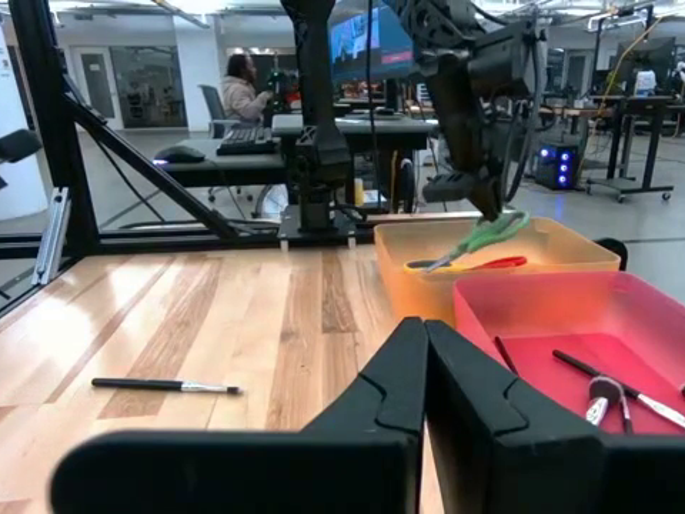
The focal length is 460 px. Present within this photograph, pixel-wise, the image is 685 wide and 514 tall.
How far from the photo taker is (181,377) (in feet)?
1.395

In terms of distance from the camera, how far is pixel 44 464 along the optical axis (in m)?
0.334

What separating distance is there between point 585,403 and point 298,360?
0.837 feet

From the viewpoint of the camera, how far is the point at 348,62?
4.359ft

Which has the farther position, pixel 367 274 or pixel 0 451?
pixel 367 274

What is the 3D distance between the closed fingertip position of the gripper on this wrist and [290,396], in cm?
30.8

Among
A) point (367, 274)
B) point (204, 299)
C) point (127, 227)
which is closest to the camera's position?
point (204, 299)

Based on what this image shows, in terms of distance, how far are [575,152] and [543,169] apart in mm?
361

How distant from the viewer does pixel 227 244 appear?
758 millimetres

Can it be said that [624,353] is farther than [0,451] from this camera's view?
Yes

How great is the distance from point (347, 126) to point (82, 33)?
14.672 feet

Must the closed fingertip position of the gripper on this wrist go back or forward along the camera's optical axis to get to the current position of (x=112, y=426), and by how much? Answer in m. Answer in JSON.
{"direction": "forward", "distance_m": 0.261}

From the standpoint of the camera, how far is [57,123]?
2.202ft

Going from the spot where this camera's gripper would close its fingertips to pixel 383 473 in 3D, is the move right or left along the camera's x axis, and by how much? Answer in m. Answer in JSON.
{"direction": "left", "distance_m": 0.017}

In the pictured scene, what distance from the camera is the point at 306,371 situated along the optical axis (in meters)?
0.426

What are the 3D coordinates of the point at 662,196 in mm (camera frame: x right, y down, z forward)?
(3131, -594, 4237)

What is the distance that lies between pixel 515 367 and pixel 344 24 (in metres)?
1.196

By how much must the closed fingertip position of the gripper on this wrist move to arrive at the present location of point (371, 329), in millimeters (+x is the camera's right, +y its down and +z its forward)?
(12, 58, 387)

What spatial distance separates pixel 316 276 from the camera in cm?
63.8

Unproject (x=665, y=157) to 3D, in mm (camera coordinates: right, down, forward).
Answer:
(4164, -1280, 5579)

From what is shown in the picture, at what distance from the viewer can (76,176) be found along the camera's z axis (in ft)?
2.315

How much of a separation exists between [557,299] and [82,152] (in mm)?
704

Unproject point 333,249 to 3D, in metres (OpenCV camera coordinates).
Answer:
(-0.013, -0.012, 0.739)

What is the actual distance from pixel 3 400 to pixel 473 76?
0.529 metres

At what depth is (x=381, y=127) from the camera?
126.0cm

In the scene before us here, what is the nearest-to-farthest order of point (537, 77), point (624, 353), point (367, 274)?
point (624, 353) < point (537, 77) < point (367, 274)

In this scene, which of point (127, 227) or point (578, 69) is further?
point (578, 69)
